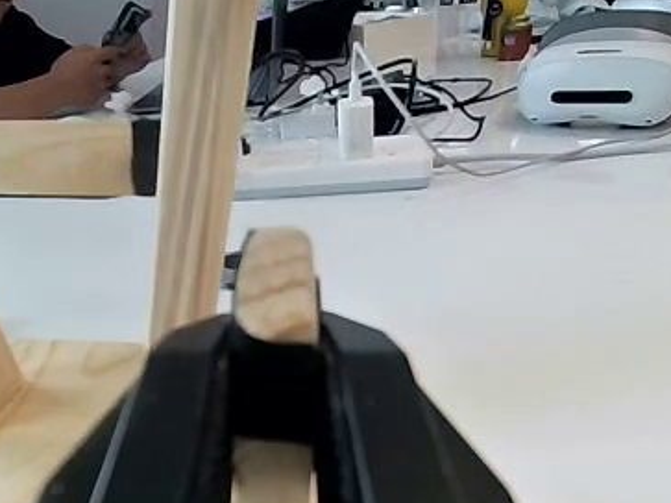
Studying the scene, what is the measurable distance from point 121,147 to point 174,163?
0.045m

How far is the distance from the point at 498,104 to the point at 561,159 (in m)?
0.207

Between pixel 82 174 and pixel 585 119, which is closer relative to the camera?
pixel 82 174

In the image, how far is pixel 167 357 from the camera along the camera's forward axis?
0.244 ft

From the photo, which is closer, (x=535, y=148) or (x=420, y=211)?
(x=420, y=211)

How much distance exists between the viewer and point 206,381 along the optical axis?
70 mm

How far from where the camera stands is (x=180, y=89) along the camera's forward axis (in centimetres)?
12.5

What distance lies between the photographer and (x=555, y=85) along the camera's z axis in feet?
2.041

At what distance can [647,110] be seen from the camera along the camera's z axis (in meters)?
0.573

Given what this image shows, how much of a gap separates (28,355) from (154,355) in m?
0.248

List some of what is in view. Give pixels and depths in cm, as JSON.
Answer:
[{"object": "short wooden crossbar", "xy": [276, 278], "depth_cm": 8.8}]

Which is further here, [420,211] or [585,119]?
[585,119]

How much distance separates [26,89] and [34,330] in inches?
29.73

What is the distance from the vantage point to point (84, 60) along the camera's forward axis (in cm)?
94.4

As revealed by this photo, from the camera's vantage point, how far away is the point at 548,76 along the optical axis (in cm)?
62.4

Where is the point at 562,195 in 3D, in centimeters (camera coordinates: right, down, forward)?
(16.2, -3.9, 43.9)

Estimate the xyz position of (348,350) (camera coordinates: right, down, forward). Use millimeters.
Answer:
(2, 14, 79)

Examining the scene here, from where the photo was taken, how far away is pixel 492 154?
531 millimetres
